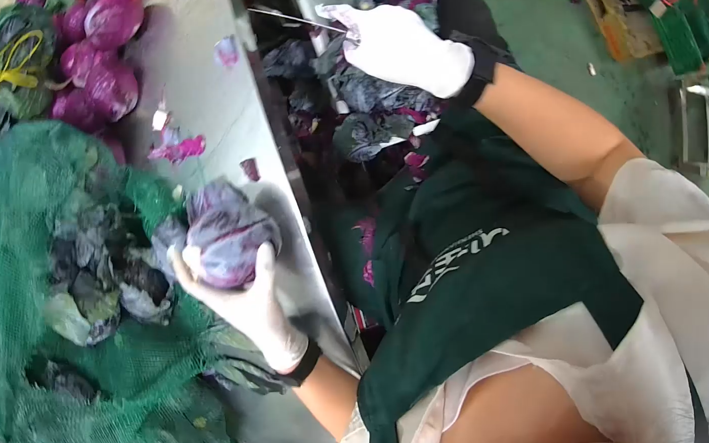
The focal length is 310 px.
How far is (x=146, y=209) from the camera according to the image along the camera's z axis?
39.4 centimetres

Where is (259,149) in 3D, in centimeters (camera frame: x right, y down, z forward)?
(-12.4, -9.3, 38.5)

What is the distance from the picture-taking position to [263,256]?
318 millimetres

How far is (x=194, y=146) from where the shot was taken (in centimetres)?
39.7

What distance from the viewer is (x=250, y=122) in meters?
0.38

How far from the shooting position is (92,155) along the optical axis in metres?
0.35

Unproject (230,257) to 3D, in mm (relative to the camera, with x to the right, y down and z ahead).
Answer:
(-126, 39, 300)

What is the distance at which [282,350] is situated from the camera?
12.98 inches

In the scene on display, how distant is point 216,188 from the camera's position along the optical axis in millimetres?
390

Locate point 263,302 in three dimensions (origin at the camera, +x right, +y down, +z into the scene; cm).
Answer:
(-9.6, 8.9, 31.7)

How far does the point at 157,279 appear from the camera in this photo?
0.43 m

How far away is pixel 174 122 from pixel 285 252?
0.26m

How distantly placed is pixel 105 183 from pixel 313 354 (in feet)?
1.40

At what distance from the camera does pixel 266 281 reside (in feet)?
1.04
